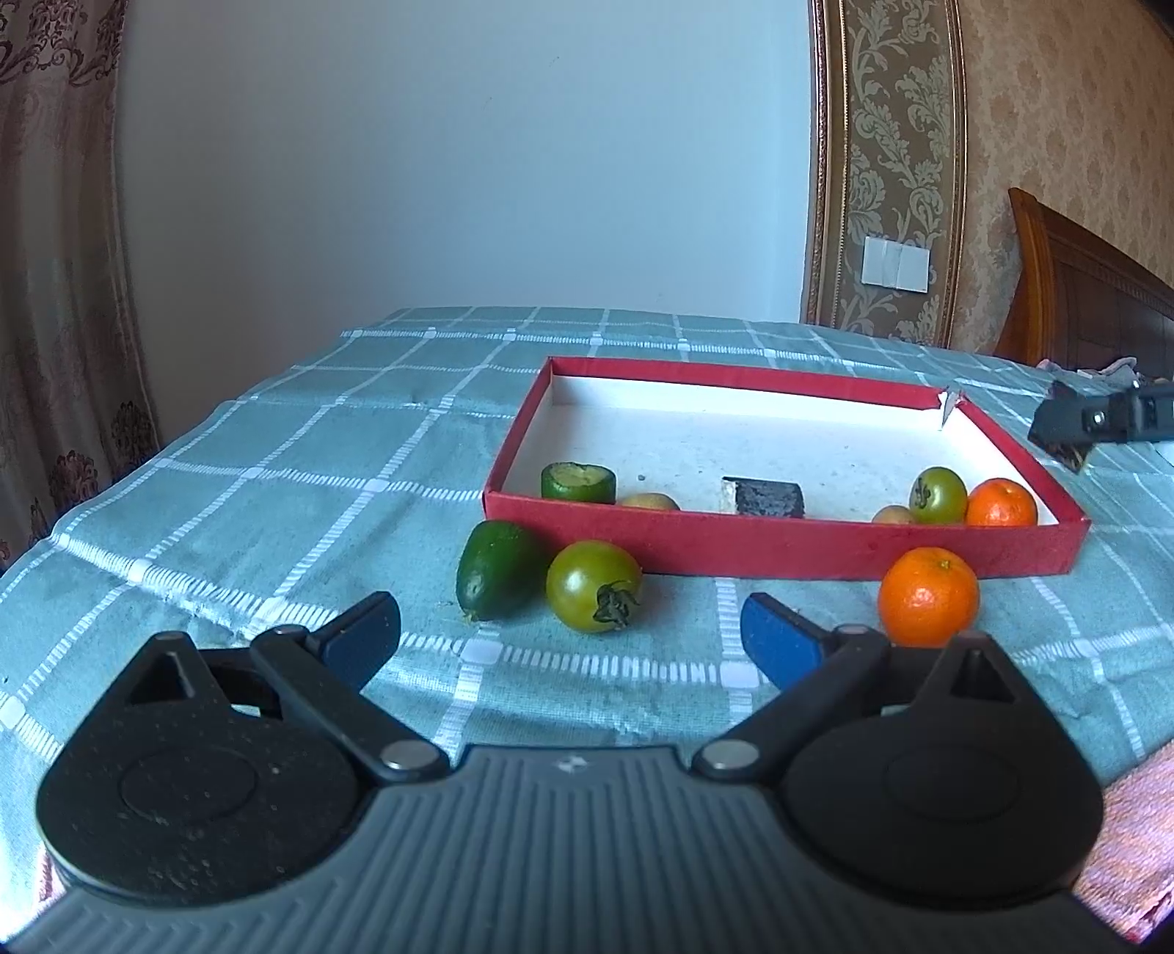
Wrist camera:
Does the green round fruit at (593, 581) span less than 5 cm in width? Yes or no?
Yes.
If the robot picked up the orange at (927, 597) and carried it to the red box at (853, 442), would that object end up farther from the camera or closer to it than where it started?
Farther.
For a robot that picked up the red box at (853, 442), which way would it carry it to reach the green round fruit at (593, 581), left or right in the frame?
Left.
The orange at (927, 597) is the destination. Which way should the dark green oval fruit at (503, 564) be pushed: left or right?
Right.
To get the orange at (927, 597) to the red box at (853, 442), which way does it have to go in the frame: down or up?
Up.
